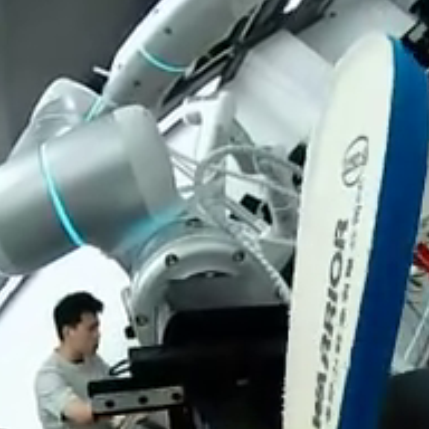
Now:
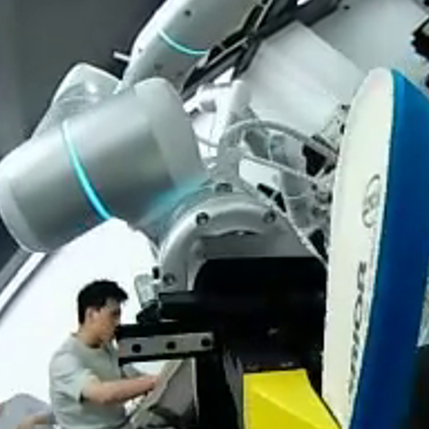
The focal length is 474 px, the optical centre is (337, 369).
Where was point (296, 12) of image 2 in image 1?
[282, 20]
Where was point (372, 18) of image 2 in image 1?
[358, 25]
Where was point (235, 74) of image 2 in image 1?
[221, 84]
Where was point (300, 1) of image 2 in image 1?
[286, 9]
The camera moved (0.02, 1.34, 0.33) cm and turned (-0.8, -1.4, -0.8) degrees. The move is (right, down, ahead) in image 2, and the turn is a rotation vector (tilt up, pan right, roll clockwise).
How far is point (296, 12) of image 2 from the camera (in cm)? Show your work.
Same point in image 1: (282, 20)
Lens distortion: too large to triangulate
Depth by eye ≈ 461.4 cm
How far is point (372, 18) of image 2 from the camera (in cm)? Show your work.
Same point in image 1: (358, 25)
Lens distortion: too large to triangulate
Depth by eye ≈ 493.2 cm
